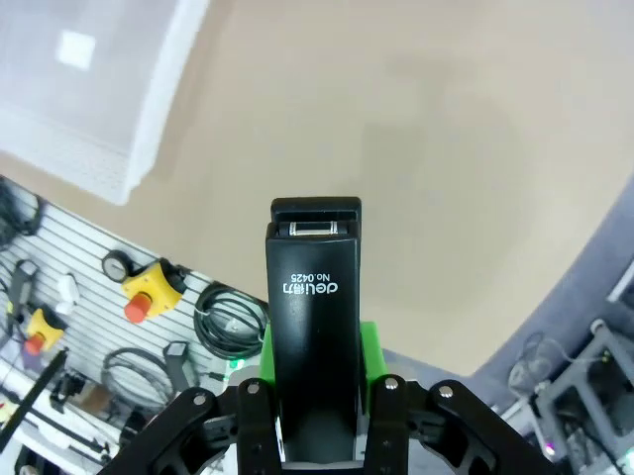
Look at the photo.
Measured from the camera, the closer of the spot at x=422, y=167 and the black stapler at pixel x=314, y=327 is the black stapler at pixel x=314, y=327.
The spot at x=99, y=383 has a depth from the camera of 761 millimeters.
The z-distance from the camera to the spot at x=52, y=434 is 712 millimeters.
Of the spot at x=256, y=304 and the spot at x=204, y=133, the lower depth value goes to the spot at x=204, y=133.
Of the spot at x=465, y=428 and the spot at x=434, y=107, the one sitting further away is the spot at x=434, y=107.
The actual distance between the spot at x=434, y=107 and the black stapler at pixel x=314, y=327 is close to 279 millimeters.
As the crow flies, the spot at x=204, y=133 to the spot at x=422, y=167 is 216 millimeters.
